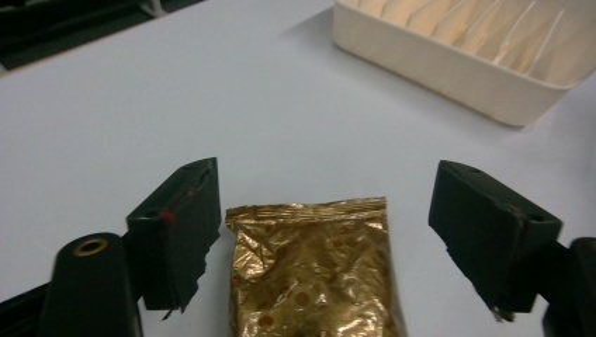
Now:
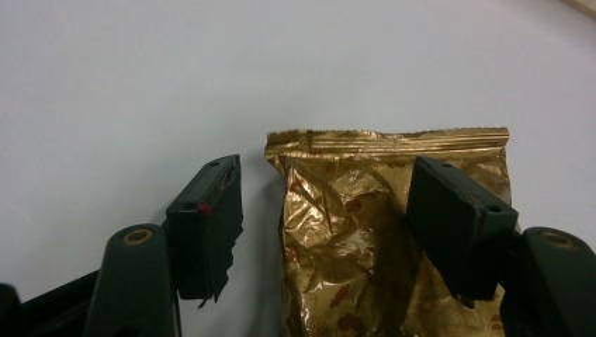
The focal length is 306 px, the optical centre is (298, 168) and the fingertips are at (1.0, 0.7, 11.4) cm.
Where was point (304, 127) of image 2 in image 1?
[250, 204]
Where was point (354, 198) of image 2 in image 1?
[282, 247]
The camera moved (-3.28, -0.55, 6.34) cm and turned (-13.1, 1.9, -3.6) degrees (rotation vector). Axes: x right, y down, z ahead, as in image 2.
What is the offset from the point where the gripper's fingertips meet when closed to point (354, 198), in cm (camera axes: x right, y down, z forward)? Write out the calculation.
In image 1: (282, 247)
Lens distortion: small
Corrected for the turn = (282, 247) rotated by (13.1, -1.9, 3.6) degrees = (270, 174)
Parallax in x = 270 - 354 = -84 px
Pixels from centre = 270 - 298 = -28 px
Depth = (focal length · move right - pixels from centre · move ahead) / parallax = (306 · (-3.28) - (-28) · 6.34) / (-84) = (-1003.68 - (-177.52)) / (-84) = -826.16 / (-84) = 9.8 cm
Right of the camera = (x - centre x) · depth / focal length = (354 - 298) · 9.8 / 306 = 1.8 cm
Down from the camera = (y - centre y) · depth / focal length = (198 - 168) · 9.8 / 306 = 1.0 cm
Offset = (right, down, depth) - fingertips = (1.8, 1.0, 9.8) - (1.0, 0.7, 11.4) = (0.8, 0.3, -1.6) cm
Between the fingers? yes
